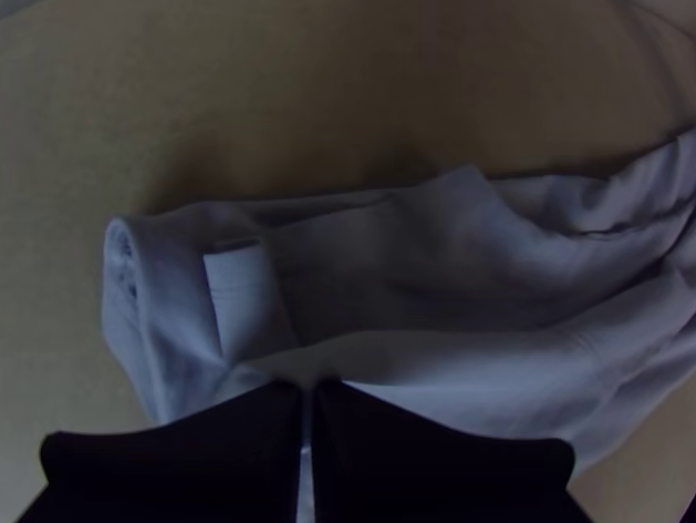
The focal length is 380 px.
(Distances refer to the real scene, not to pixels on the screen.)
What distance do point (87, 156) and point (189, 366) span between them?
4.50 inches

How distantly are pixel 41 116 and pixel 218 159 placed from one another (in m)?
0.106

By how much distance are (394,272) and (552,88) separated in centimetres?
21.0

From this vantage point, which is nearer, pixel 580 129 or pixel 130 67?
pixel 130 67

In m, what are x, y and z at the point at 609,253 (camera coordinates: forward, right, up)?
(0.197, 0.162, 0.007)

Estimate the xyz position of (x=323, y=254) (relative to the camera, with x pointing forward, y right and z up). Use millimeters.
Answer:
(163, -10, 3)

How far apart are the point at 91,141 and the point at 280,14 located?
132 mm

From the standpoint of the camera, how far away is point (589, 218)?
0.193 metres

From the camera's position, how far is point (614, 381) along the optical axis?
17.8cm

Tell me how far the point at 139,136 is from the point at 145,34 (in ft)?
0.222

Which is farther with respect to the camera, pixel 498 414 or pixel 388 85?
pixel 388 85

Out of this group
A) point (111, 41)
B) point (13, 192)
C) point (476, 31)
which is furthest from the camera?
point (476, 31)

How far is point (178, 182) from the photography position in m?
0.160

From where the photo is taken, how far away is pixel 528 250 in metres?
0.181

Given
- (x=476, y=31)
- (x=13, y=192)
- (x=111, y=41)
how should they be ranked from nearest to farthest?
(x=13, y=192)
(x=111, y=41)
(x=476, y=31)

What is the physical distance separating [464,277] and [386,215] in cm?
4.8

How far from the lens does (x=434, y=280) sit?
0.174 meters

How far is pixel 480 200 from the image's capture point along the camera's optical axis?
0.570ft

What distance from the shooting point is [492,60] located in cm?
23.1

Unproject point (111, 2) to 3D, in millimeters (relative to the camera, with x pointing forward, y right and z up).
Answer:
(158, -136, 161)

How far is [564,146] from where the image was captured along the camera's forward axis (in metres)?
0.234

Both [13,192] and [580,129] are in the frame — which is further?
[580,129]

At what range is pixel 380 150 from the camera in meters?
0.194
